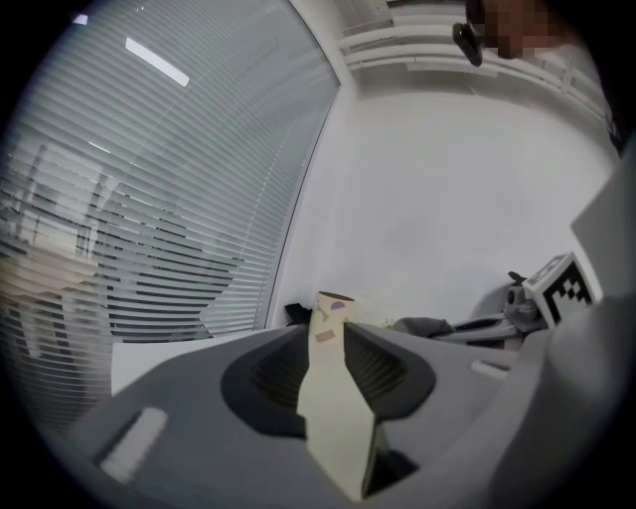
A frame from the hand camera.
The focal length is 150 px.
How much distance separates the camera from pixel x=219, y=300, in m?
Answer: That's 0.414 m.
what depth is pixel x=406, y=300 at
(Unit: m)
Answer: Roughly 0.572 m from the viewpoint.
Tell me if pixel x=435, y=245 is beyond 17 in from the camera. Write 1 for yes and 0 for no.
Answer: 1
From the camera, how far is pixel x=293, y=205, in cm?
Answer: 63.1 cm from the camera.
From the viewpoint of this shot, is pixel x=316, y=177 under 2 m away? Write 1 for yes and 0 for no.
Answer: 1
